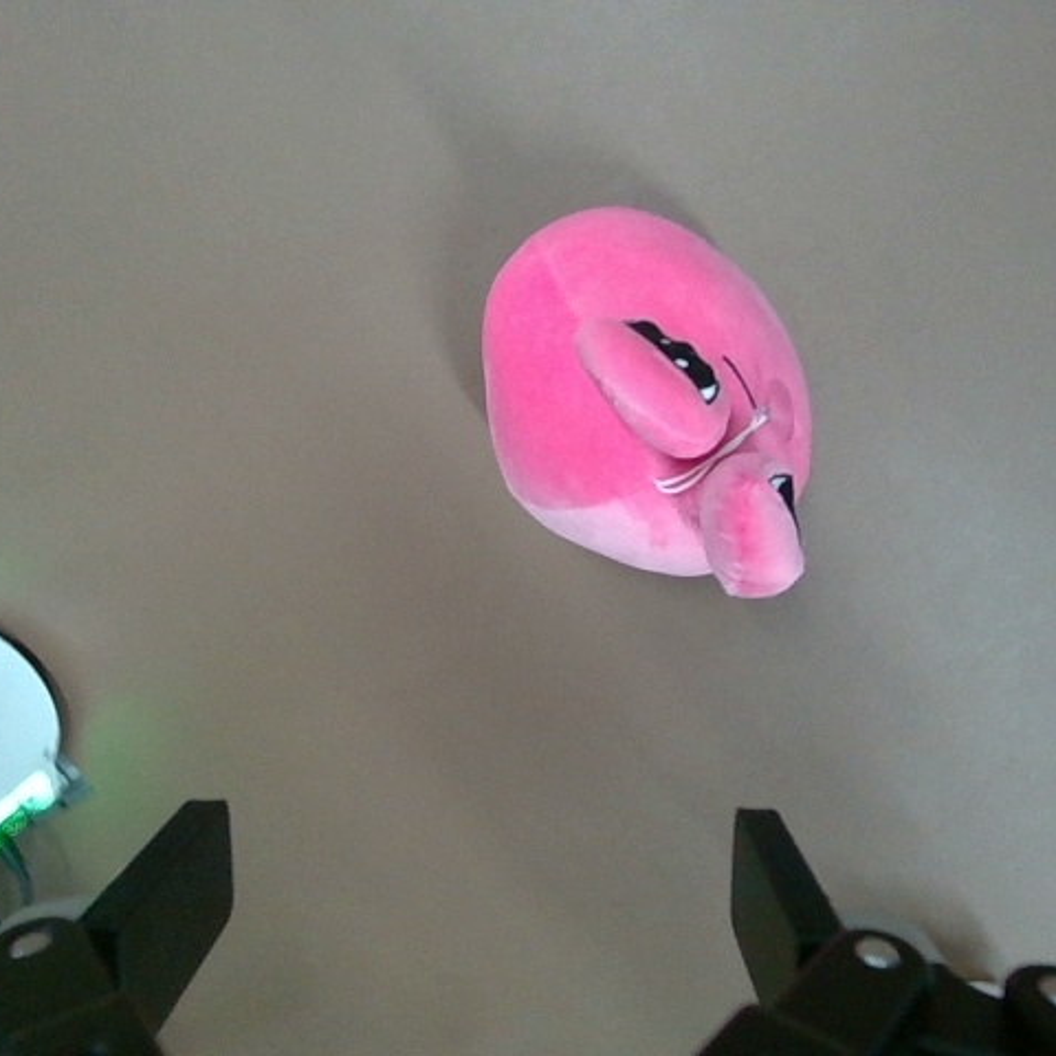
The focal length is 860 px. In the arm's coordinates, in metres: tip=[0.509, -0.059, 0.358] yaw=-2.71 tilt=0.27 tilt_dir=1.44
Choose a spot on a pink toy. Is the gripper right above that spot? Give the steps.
Pink toy: pixel (645, 375)
Where the gripper would land: (585, 525)
Error right in the image ≈ 0.025 m
Error up in the image ≈ 0.072 m
Image right, in the arm's axes = (cos(yaw), sin(yaw)) = (cos(-2.71), sin(-2.71)) = (-0.908, -0.418)
Image up, in the arm's axes = (-sin(yaw), cos(yaw)) = (0.418, -0.908)
Move = error right · image right + error up · image up = 0.025 · (-0.908, -0.418) + 0.072 · (0.418, -0.908) = (0.007, -0.076) m
Target = tip + move = (0.509, -0.059) + (0.007, -0.076) = (0.516, -0.135) m
Distance to move = √(0.007² + (-0.076)²) = 0.076 m
Lined up (within 0.02 m)? 0.076 ≥ 0.02, so no
